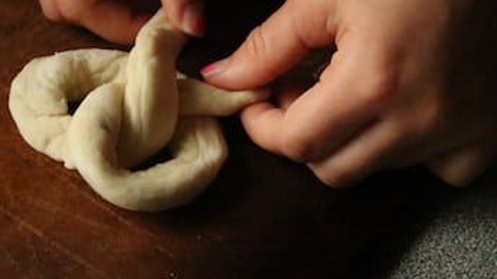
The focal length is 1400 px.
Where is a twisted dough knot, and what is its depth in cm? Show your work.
Position in the image: (128, 117)
Edge pixels: (12, 88), (226, 146)
Apparent size = √((226 - 12)² + (146 - 88)²) = 222 px
True size ≈ 8.5 cm
Distance = focal length × true size / apparent size = 1400 × 8.5 / 222 = 53.6 cm
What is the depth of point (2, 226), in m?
0.52
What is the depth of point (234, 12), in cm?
60.6
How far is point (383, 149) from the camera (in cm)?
51.5
